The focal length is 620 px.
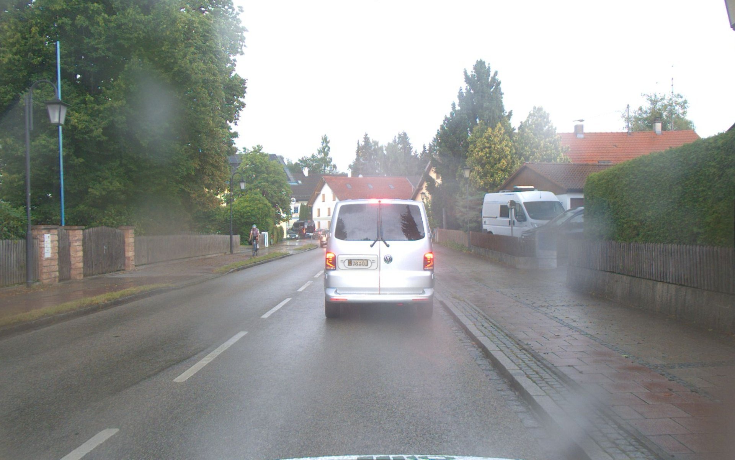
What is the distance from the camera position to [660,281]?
9.97 m

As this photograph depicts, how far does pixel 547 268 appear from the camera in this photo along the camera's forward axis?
66.8 ft

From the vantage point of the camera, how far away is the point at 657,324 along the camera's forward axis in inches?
338

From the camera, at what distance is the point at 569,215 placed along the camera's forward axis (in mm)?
21929

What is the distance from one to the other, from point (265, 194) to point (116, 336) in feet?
180

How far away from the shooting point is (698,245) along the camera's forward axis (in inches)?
349

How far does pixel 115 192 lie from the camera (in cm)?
1953

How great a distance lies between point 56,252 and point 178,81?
24.0 ft

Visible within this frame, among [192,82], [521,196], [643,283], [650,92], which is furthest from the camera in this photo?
[650,92]

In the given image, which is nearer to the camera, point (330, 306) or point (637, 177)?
point (330, 306)

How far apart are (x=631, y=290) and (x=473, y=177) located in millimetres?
23479

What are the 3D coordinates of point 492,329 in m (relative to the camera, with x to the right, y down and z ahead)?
(1.70, 1.40, 8.78)

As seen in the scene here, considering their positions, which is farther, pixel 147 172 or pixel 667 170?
pixel 147 172

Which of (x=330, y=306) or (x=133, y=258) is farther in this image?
(x=133, y=258)

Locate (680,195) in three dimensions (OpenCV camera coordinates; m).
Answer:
(4.62, -0.44, 9.30)

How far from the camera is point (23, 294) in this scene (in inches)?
525

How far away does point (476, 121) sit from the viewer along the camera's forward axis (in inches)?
1607

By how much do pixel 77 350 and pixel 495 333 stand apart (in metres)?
5.40

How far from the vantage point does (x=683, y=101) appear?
7501 cm

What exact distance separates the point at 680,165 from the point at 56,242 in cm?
1445

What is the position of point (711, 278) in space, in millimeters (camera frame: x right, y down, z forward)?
(4687, 697, 8572)

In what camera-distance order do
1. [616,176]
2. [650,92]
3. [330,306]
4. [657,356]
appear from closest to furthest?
[657,356] → [330,306] → [616,176] → [650,92]

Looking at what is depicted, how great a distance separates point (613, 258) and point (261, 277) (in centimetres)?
1127
